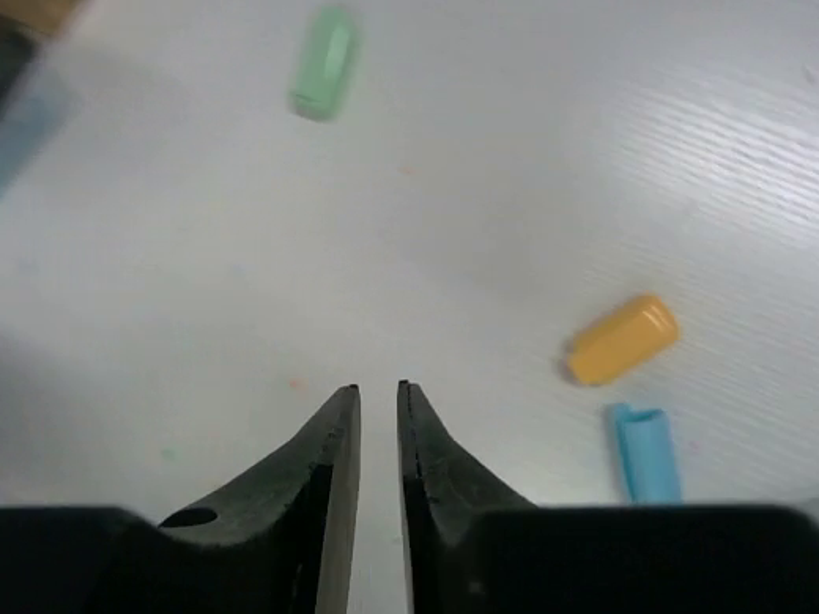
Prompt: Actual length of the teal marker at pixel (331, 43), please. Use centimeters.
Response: 5.1

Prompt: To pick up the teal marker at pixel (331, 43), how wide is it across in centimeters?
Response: 2.3

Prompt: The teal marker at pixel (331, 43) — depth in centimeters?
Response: 28.0

